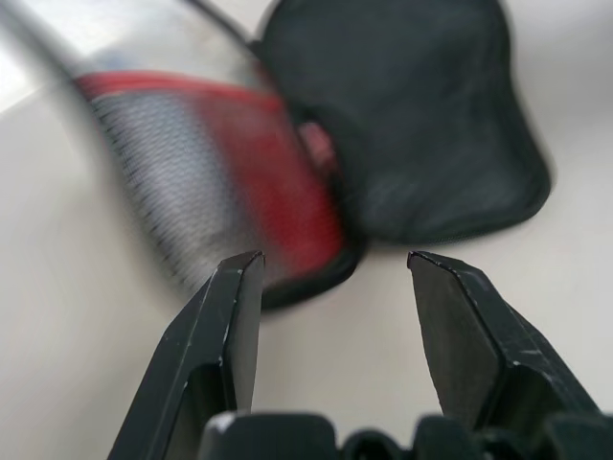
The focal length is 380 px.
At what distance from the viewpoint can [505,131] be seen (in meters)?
0.211

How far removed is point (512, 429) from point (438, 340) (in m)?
0.023

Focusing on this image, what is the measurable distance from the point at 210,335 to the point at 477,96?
0.730ft

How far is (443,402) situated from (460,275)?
0.028 metres

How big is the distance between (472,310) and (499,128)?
0.179 m

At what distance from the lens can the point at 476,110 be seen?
22.0 centimetres

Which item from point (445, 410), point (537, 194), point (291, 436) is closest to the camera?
point (291, 436)

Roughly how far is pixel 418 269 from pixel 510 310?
0.032 meters

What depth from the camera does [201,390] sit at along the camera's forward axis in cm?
6.0

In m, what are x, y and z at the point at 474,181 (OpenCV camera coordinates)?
(0.089, -0.027, 0.201)

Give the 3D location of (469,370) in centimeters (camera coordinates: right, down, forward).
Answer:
(3.0, 2.6, 6.9)

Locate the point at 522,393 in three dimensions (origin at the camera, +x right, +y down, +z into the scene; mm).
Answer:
(35, 26, 61)

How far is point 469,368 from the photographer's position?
69 mm

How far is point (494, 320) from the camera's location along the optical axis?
6.7 centimetres

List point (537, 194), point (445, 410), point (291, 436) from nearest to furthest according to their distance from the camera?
point (291, 436)
point (445, 410)
point (537, 194)

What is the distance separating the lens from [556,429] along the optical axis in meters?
0.052

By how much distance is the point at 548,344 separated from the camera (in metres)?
0.064

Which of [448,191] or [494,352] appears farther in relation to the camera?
[448,191]

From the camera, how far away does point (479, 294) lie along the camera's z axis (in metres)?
0.073

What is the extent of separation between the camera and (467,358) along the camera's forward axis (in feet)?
0.229

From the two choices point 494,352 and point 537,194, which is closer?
point 494,352

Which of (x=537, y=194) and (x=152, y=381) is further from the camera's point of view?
(x=537, y=194)

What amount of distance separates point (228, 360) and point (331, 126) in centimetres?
18.7
